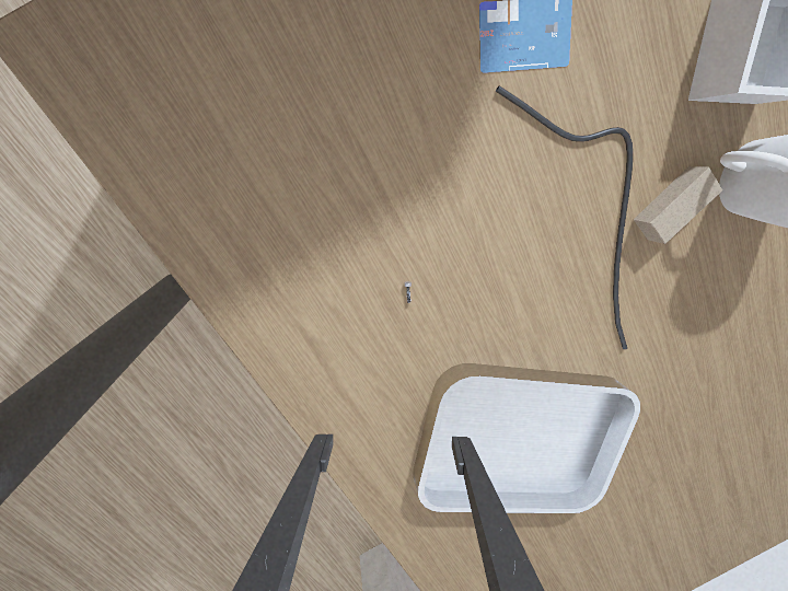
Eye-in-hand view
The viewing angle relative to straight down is 21°.
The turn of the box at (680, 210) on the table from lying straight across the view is 45°.
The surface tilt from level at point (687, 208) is 0°.
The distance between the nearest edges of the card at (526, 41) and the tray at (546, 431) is 296 millimetres.
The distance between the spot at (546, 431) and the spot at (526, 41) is 436 millimetres.
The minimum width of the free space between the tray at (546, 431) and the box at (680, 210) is 172 millimetres.
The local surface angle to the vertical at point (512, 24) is 90°.
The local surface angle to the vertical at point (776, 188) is 3°.
